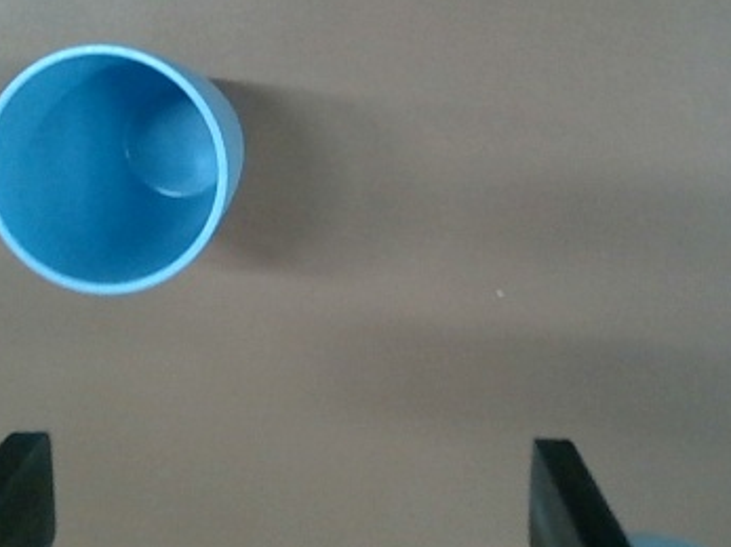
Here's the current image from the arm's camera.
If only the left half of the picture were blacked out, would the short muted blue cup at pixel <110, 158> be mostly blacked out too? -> yes
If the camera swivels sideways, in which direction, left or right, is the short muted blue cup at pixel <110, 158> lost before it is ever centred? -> right
